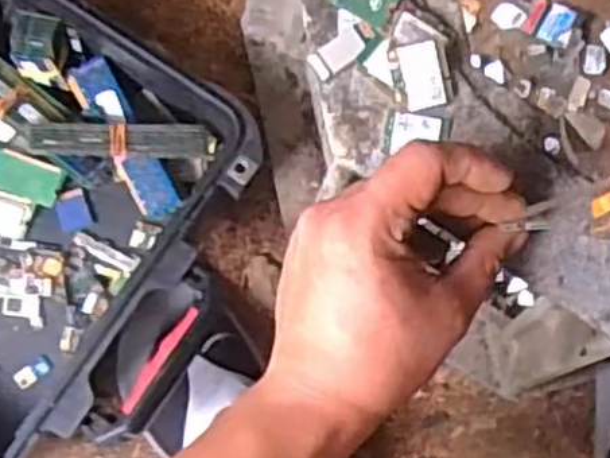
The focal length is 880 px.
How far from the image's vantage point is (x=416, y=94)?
1.283 ft

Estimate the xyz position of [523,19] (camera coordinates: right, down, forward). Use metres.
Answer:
(0.191, -0.184, 0.744)

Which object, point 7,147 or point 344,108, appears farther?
point 7,147

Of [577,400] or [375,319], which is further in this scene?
[577,400]

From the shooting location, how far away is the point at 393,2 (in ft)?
1.288

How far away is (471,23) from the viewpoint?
75.0 centimetres

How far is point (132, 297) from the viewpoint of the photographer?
660mm

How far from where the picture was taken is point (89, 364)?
2.133 ft

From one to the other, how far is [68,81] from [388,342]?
18.92 inches

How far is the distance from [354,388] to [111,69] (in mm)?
473

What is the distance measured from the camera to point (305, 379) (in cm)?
33.9

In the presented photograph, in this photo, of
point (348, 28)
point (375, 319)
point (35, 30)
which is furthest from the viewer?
point (35, 30)

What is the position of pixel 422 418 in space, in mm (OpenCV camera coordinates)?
(102, 162, 751)

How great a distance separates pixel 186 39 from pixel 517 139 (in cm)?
45.9

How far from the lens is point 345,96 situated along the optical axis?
15.67 inches

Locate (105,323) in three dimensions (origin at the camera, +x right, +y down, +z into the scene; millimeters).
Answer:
(-137, 67, 657)

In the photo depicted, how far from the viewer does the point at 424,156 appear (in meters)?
0.335

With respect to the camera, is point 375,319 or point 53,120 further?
point 53,120

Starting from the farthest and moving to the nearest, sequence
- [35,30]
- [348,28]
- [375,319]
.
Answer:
[35,30]
[348,28]
[375,319]

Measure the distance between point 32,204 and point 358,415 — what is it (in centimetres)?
48.5

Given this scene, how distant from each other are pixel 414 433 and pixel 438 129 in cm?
42.2

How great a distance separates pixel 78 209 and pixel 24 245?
4.9cm

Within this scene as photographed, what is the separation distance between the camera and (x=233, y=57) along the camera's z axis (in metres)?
0.773
